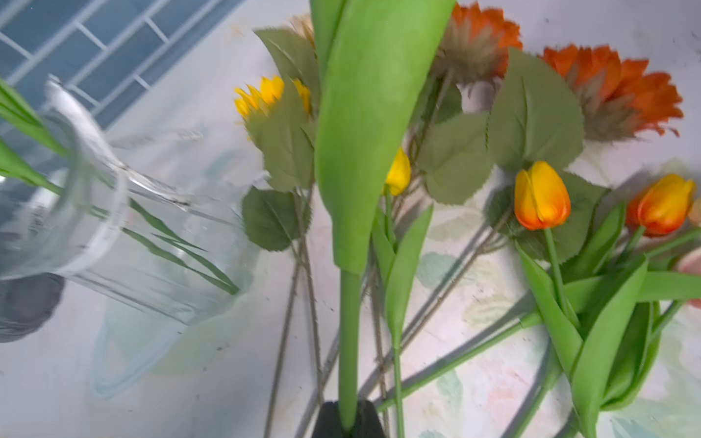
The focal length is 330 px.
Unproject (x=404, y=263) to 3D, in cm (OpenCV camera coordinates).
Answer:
(4.2, 3.3, 26.2)

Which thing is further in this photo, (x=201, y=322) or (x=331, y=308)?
(x=201, y=322)

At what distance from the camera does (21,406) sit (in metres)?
0.329

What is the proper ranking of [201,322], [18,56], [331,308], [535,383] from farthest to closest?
[18,56], [201,322], [331,308], [535,383]

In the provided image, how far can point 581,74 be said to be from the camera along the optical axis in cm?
21.6

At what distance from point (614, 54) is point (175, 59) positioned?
0.460 metres

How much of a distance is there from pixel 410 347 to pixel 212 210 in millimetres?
231

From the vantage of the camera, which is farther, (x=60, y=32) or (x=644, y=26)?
(x=60, y=32)

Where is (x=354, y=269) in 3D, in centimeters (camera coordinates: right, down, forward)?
(0.1, 1.1, 7.8)

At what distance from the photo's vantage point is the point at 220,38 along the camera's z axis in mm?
414

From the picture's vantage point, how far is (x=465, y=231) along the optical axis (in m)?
0.277

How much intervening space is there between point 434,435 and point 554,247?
0.152 m

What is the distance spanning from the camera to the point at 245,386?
0.281m

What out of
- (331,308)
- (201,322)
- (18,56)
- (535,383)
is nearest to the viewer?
(535,383)

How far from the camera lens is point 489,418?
0.775ft

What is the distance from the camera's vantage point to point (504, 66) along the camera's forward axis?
0.849 feet

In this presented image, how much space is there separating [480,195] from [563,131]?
0.242ft

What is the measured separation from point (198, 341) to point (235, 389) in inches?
2.20

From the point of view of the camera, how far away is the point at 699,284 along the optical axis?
0.660 feet

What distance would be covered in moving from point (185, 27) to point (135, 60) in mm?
77

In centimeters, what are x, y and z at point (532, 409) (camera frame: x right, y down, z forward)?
(12.5, 12.3, 22.9)

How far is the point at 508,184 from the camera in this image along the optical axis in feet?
0.903

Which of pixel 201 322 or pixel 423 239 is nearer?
pixel 423 239
